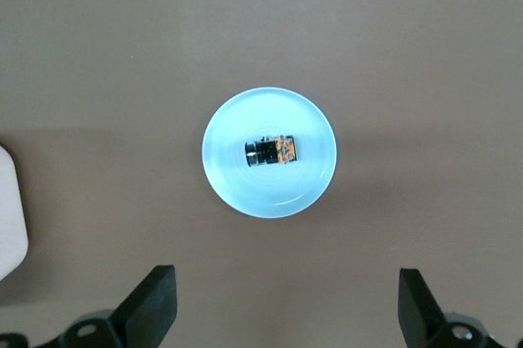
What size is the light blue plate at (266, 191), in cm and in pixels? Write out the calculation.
Real size ~ 18.4 cm
Edge pixels: (203, 152), (336, 152)
Size in pixels = 336 - 203 = 133 px
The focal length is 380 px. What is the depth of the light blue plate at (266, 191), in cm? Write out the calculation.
Distance from the camera = focal length * real size / size in pixels = 380 * 18.4 / 133 = 52.6 cm
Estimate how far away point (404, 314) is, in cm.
14.1
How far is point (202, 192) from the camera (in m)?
0.547
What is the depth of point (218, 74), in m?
0.519
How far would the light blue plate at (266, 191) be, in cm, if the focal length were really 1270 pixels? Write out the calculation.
Distance from the camera = focal length * real size / size in pixels = 1270 * 18.4 / 133 = 175.7 cm
